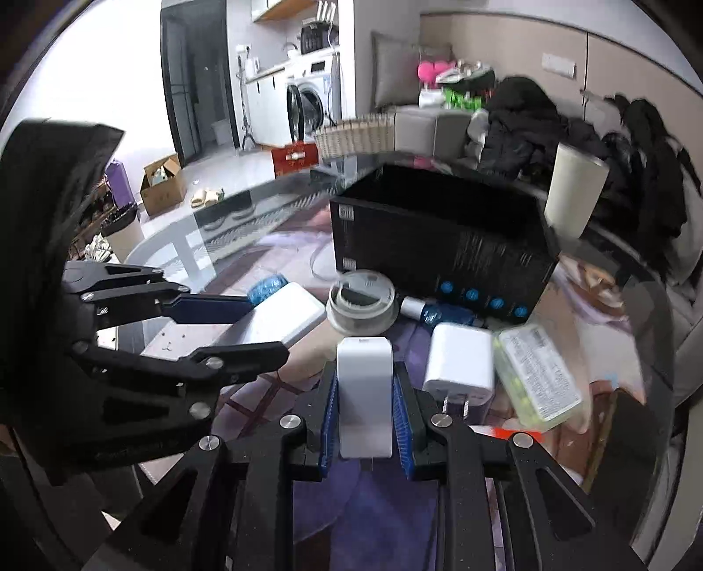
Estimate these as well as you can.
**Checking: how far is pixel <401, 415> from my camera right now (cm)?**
The depth at pixel <401, 415> is 8.6 cm.

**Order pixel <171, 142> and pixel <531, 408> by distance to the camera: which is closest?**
Depth-wise, of pixel <171, 142> and pixel <531, 408>, the nearer is pixel <531, 408>.

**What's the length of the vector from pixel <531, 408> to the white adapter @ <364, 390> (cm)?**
The 3D distance between pixel <531, 408> and the white adapter @ <364, 390> comes to 11.3 cm.

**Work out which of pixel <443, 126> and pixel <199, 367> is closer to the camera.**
In the comparison between pixel <443, 126> and pixel <199, 367>, the closer to the camera is pixel <199, 367>.

